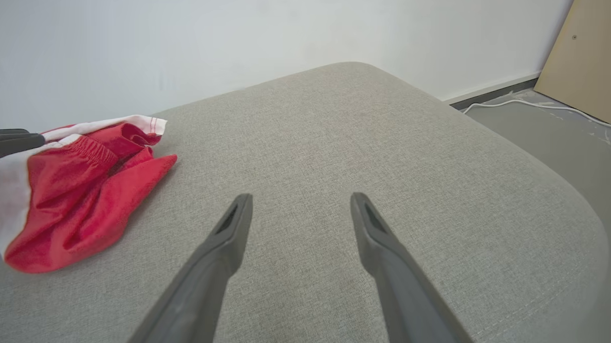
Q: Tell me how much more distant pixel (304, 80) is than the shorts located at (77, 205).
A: Approx. 22.0 cm
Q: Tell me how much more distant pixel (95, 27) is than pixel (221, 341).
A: Approx. 28.7 cm
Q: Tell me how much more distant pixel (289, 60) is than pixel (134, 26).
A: Approx. 13.1 cm
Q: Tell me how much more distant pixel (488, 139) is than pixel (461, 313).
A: Approx. 11.1 cm
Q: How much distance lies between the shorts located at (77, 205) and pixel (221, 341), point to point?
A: Approx. 17.9 cm
